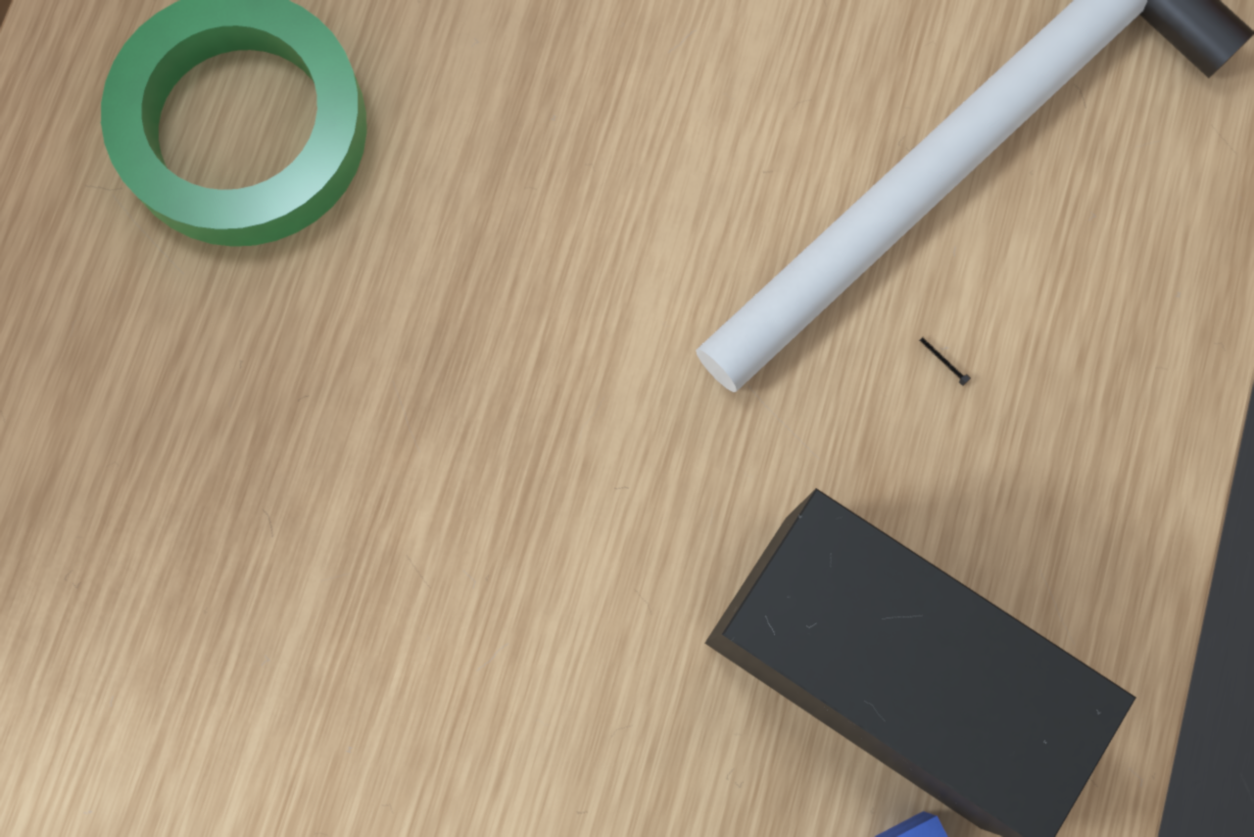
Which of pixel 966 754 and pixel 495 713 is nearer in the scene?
pixel 966 754

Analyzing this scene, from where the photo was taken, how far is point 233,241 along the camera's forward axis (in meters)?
0.616

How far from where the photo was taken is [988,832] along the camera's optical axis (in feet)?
1.902

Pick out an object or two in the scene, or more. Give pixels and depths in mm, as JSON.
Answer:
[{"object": "bolt", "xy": [946, 363], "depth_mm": 614}, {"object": "box", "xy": [921, 671], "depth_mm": 503}]

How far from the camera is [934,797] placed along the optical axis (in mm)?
579

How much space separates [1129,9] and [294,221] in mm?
382

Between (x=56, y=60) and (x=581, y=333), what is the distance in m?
0.271

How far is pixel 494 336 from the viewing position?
2.024 feet

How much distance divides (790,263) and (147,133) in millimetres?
285

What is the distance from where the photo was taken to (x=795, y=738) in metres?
0.586

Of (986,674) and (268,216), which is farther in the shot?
(268,216)

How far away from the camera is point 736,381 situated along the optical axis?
1.949ft

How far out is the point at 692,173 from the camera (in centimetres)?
63.3

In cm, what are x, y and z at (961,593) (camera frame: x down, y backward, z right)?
(6.3, -50.9, 12.1)

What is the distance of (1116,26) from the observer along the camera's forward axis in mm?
629

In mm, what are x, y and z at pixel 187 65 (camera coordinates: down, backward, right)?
(-159, -634, -198)

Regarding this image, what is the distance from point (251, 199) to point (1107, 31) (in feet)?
1.260
